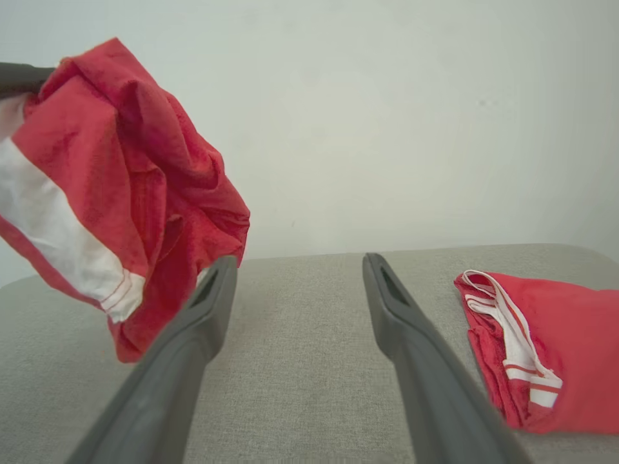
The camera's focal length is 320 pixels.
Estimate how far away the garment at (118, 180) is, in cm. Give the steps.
Actual size ≈ 12.7 cm
Opposite edges: (31, 264), (187, 115)
Apparent size = √((187 - 31)² + (264 - 115)²) = 216 px
Distance = focal length × actual size / apparent size = 320 × 12.7 / 216 = 18.8 cm
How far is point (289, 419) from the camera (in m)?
0.246
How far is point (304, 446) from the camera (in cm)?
22.7
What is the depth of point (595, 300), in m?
0.293
